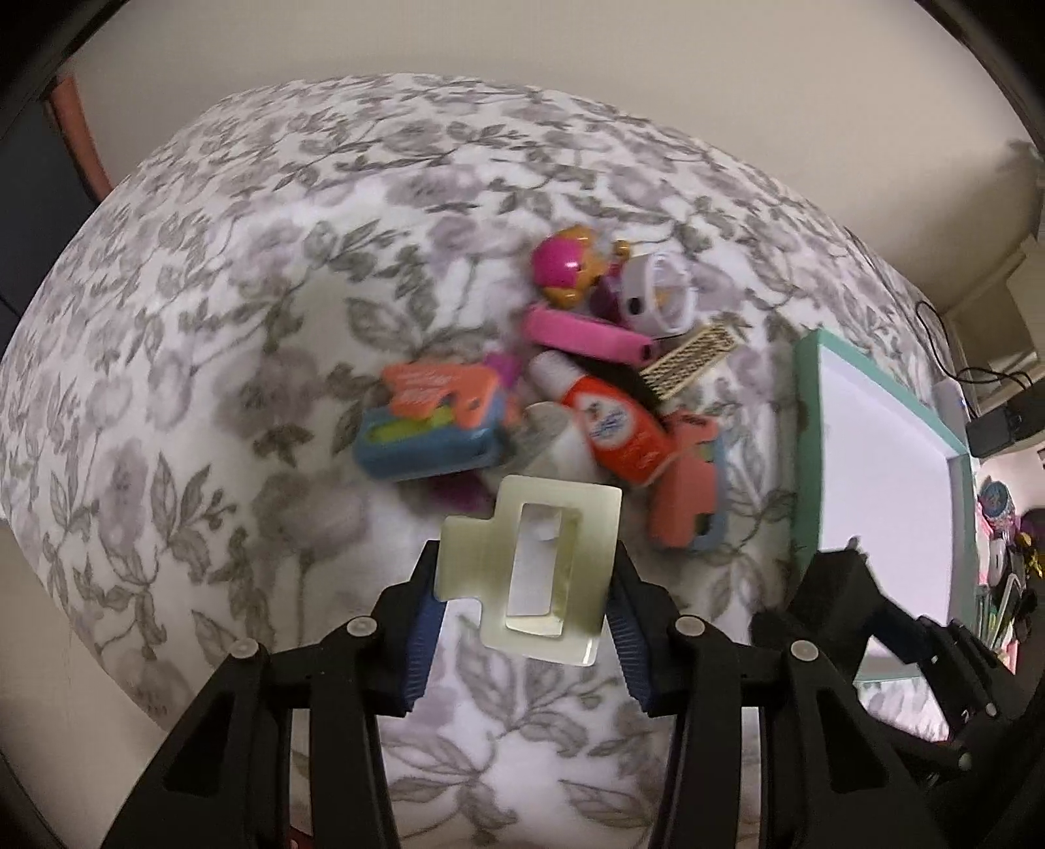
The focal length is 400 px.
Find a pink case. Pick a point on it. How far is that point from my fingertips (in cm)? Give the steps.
Where the fingertips would meet: at (520, 553), depth ≈ 13.1 cm
Pink case: at (588, 334), depth ≈ 17.4 cm
Ahead = object depth - fingertip depth = 17.4 - 13.1 = 4.3 cm
Right of the fingertips ≈ 3.1 cm
Down from the fingertips ≈ -8.6 cm
Straight-line distance = sqrt(ahead^2 + right^2 + down^2) = sqrt(4.3^2 + 3.1^2 + (-8.6)^2) = 10.1 cm
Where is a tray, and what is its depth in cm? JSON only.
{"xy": [807, 405], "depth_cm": 21.2}
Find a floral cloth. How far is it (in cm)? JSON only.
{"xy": [229, 327], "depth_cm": 19.8}
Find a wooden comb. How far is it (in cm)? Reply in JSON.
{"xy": [690, 356], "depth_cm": 21.1}
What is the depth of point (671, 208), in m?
0.276
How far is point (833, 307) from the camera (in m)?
0.272
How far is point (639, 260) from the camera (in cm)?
19.5
